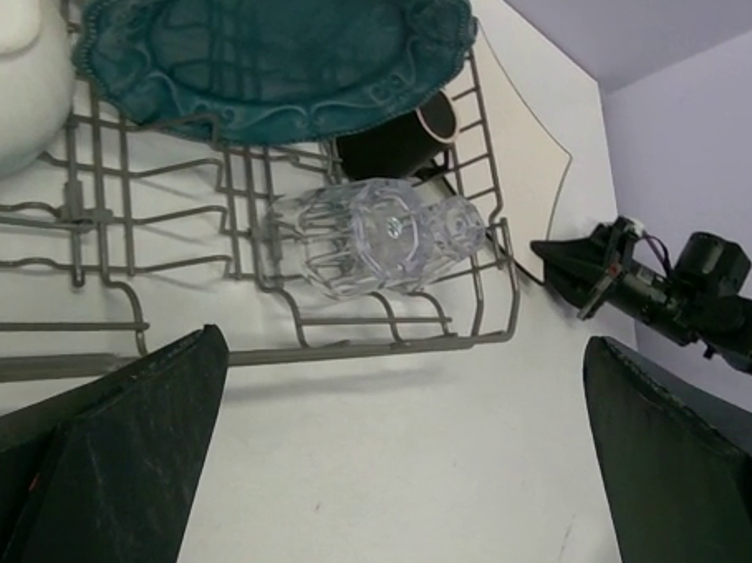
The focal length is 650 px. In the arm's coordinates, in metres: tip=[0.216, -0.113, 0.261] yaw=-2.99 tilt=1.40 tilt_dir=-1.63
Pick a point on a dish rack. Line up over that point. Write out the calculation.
Dish rack: at (50, 272)
Spot straight below the gripper: (5, 444)
Error right in the picture ~ -0.002 m
Error up in the picture ~ 0.087 m
Picture right, in the arm's axes = (cos(yaw), sin(yaw)) = (cos(-2.99), sin(-2.99)) = (-0.989, -0.151)
Picture up, in the arm's axes = (-sin(yaw), cos(yaw)) = (0.151, -0.989)
Move = error right * picture right + error up * picture up = -0.002 * (-0.989, -0.151) + 0.087 * (0.151, -0.989) = (0.015, -0.086) m
Target = tip + move = (0.216, -0.113) + (0.015, -0.086) = (0.231, -0.199) m
Distance to move = sqrt(0.015**2 + (-0.086)**2) = 0.087 m
Lined up already (within 0.02 m)? 0.087 >= 0.02, so no
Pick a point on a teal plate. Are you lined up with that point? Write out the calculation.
Teal plate: at (282, 40)
Spot straight below the gripper: (5, 444)
Error right in the picture ~ 0.048 m
Error up in the picture ~ 0.214 m
Picture right, in the arm's axes = (cos(yaw), sin(yaw)) = (cos(-2.99), sin(-2.99)) = (-0.989, -0.151)
Picture up, in the arm's axes = (-sin(yaw), cos(yaw)) = (0.151, -0.989)
Move = error right * picture right + error up * picture up = 0.048 * (-0.989, -0.151) + 0.214 * (0.151, -0.989) = (-0.015, -0.219) m
Target = tip + move = (0.216, -0.113) + (-0.015, -0.219) = (0.201, -0.332) m
Distance to move = sqrt((-0.015)**2 + (-0.219)**2) = 0.220 m
Lined up (within 0.02 m)? 0.220 >= 0.02, so no
